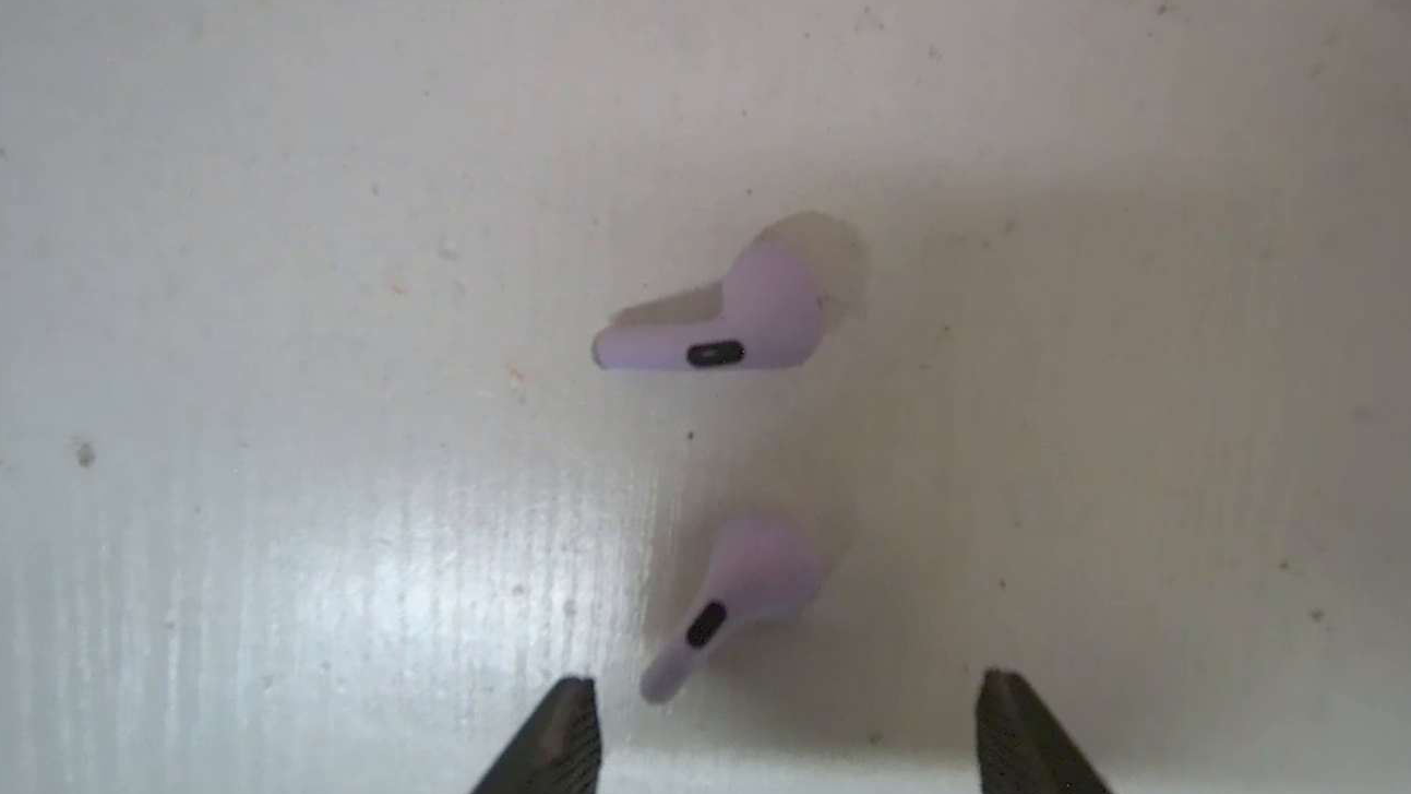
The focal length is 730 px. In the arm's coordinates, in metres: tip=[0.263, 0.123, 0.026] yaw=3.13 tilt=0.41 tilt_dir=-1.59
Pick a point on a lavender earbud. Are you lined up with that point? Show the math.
Lavender earbud: pixel (765, 576)
Going straight down, the gripper lands at: (781, 643)
Offset right in the picture ≈ -0.002 m
Offset up in the picture ≈ 0.012 m
Picture right, in the arm's axes = (cos(yaw), sin(yaw)) = (cos(3.13), sin(3.13)) = (-1.000, 0.012)
Picture up, in the arm's axes = (-sin(yaw), cos(yaw)) = (-0.012, -1.000)
Move = offset right × picture right + offset up × picture up = -0.002 × (-1.000, 0.012) + 0.012 × (-0.012, -1.000) = (0.002, -0.012) m
New position = tip + move = (0.263, 0.123) + (0.002, -0.012) = (0.265, 0.111) m
Length of the move = √(0.002² + (-0.012)²) = 0.012 m
Lined up (within 0.02 m)? 0.012 < 0.02, so yes
